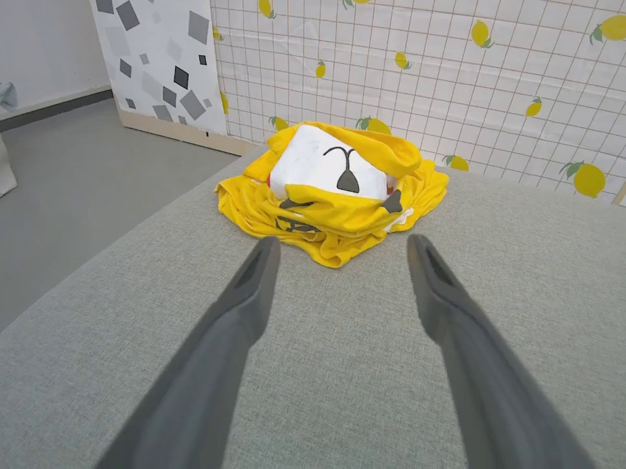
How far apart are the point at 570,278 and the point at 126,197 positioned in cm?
113.9

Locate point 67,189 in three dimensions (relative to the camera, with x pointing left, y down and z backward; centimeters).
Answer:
(80.8, -15.0, -106.7)

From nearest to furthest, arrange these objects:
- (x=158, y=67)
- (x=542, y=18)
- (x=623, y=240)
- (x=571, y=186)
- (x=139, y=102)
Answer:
(x=623, y=240) → (x=542, y=18) → (x=571, y=186) → (x=158, y=67) → (x=139, y=102)

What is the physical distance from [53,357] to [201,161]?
1.099 m

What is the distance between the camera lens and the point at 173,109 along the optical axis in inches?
48.81

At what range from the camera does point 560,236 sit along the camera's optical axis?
314 mm

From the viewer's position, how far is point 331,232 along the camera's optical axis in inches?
10.63

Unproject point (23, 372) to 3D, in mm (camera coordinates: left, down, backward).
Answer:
(197, 94, -220)

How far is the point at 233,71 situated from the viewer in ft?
3.410

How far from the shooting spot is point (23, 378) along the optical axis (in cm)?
21.6

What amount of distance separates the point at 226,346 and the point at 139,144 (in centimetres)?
152.1

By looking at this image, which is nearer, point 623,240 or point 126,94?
point 623,240

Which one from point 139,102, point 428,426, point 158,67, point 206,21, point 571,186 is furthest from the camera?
point 139,102

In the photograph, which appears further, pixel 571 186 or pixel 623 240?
pixel 571 186

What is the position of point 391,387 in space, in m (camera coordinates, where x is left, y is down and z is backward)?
(-0.050, 0.096, -0.200)

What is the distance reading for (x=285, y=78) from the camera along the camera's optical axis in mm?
984

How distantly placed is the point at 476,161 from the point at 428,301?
37.57 inches

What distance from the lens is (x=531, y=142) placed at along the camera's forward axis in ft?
2.646

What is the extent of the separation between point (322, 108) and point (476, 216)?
773mm

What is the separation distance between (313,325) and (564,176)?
937 mm

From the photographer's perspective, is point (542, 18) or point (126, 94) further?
point (126, 94)

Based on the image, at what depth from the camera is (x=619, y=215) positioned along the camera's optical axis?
14.22 inches

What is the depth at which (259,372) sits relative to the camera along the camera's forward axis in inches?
8.27
